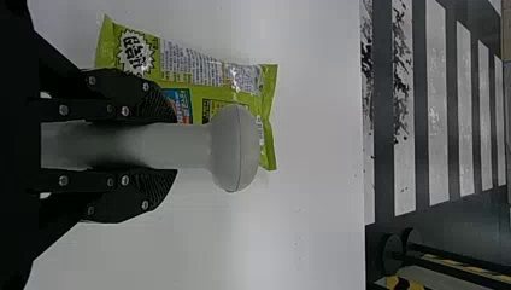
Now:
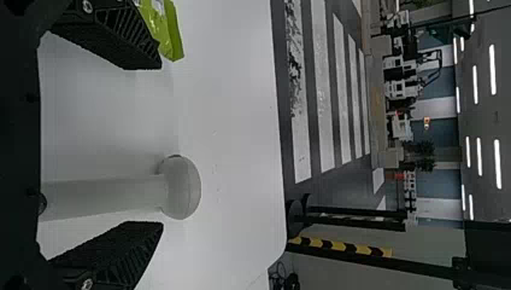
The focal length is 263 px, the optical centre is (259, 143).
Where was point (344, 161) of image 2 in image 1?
[463, 193]
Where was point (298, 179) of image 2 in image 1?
[398, 212]
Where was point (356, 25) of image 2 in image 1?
[491, 28]
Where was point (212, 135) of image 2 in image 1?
[296, 214]
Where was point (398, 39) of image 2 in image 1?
out of view
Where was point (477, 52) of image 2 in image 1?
out of view
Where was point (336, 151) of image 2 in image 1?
[453, 181]
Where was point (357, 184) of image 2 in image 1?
[483, 222]
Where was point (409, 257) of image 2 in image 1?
out of view
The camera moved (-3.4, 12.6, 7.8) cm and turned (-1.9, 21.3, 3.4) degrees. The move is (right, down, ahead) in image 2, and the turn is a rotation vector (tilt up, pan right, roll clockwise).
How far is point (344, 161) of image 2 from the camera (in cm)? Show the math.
In image 1: (463, 193)
Lens distortion: small
Corrected for the turn = (463, 193) rotated by (1.9, -21.3, -3.4) degrees = (338, 169)
Disparity in y = 169 - 161 = 8 px, too small to triangulate
Estimated depth ≈ 393.6 cm
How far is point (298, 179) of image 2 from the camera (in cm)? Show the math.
In image 1: (398, 212)
Lens distortion: small
Corrected for the turn = (398, 212) rotated by (1.9, -21.3, -3.4) degrees = (292, 191)
Disparity in y = 191 - 179 = 12 px
Pixels from centre = 191 - 143 = 48 px
Depth = (focal length * move down - pixels from centre * move ahead) / disparity = (263 * 12.6 - 48 * 7.8) / 12 = (3313.8 - 374.4) / 12 = 2939.4 / 12 = 245.0 cm
